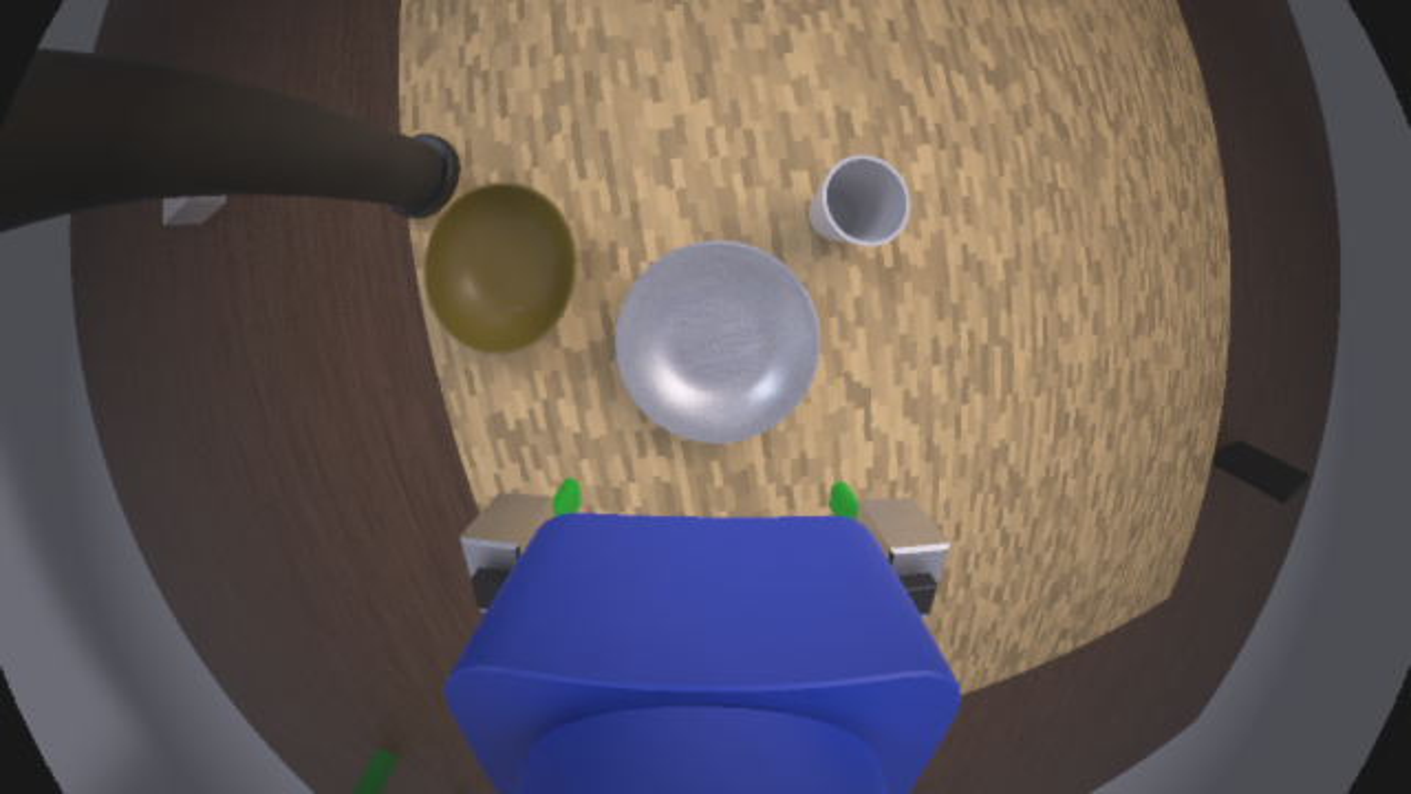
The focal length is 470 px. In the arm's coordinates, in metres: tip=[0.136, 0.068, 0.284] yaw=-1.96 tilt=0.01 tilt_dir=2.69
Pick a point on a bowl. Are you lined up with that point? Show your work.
Bowl: at (717, 340)
Going straight down, the gripper lands at: (707, 348)
Gap right in the image: about 0.009 m
Gap up in the image: about 0.007 m
Image right, in the arm's axes = (cos(yaw), sin(yaw)) = (cos(-1.96), sin(-1.96)) = (-0.379, -0.925)
Image up, in the arm's axes = (-sin(yaw), cos(yaw)) = (0.925, -0.379)
Move = gap right * image right + gap up * image up = 0.009 * (-0.379, -0.925) + 0.007 * (0.925, -0.379) = (0.003, -0.011) m
New position = tip + move = (0.136, 0.068) + (0.003, -0.011) = (0.139, 0.057) m
Distance to move = sqrt(0.003^2 + (-0.011)^2) = 0.011 m
Lined up (within 0.02 m)? 0.011 < 0.02, so yes
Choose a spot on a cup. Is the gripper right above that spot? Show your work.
Cup: at (860, 201)
Going straight down, the gripper lands at: (707, 348)
Gap right in the image: about 0.137 m
Gap up in the image: about 0.142 m
Image right, in the arm's axes = (cos(yaw), sin(yaw)) = (cos(-1.96), sin(-1.96)) = (-0.379, -0.925)
Image up, in the arm's axes = (-sin(yaw), cos(yaw)) = (0.925, -0.379)
Move = gap right * image right + gap up * image up = 0.137 * (-0.379, -0.925) + 0.142 * (0.925, -0.379) = (0.079, -0.181) m
New position = tip + move = (0.136, 0.068) + (0.079, -0.181) = (0.215, -0.113) m
Distance to move = sqrt(0.079^2 + (-0.181)^2) = 0.197 m
Lined up (within 0.02 m)? 0.197 >= 0.02, so no
